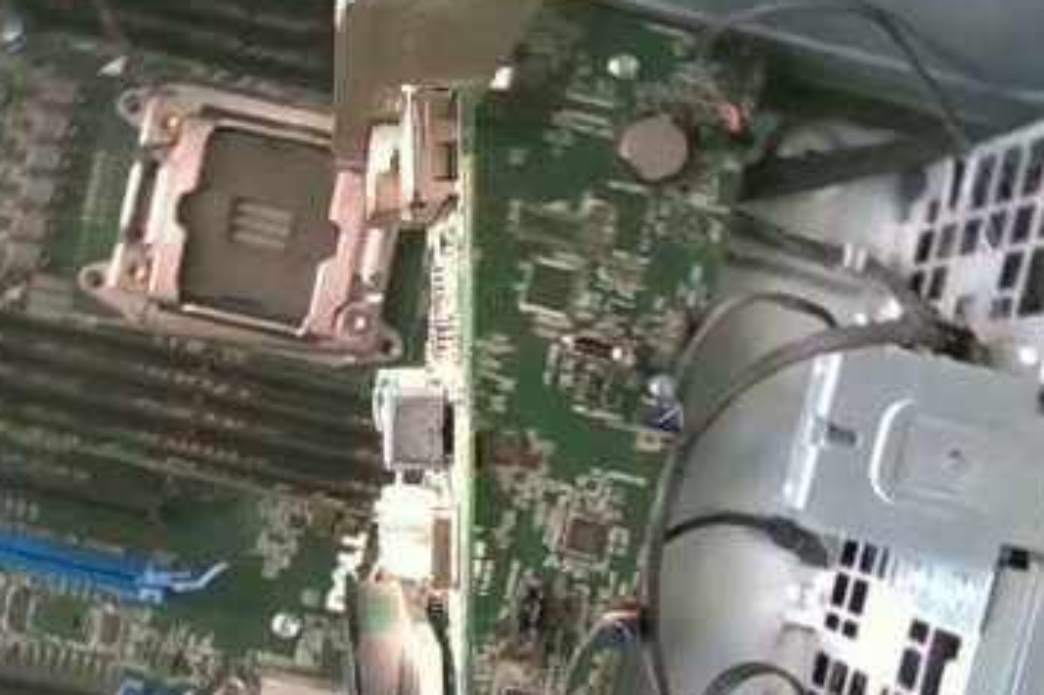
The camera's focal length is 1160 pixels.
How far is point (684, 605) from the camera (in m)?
0.378
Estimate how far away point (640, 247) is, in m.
0.362
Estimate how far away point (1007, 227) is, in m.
0.319
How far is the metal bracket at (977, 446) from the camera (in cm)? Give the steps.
Real size ≈ 4.8 cm
Edges: (955, 561), (993, 371)
Size in pixels = √((993 − 955)² + (561 − 371)²) = 194 px
Depth = focal length × real size ÷ size in pixels = 1160 × 4.8 ÷ 194 = 28.7 cm
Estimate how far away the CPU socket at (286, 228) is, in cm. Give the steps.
Real size ≈ 8.4 cm
Edges: (126, 199), (395, 248)
Size in pixels = √((395 − 126)² + (248 − 199)²) = 273 px
Depth = focal length × real size ÷ size in pixels = 1160 × 8.4 ÷ 273 = 35.7 cm
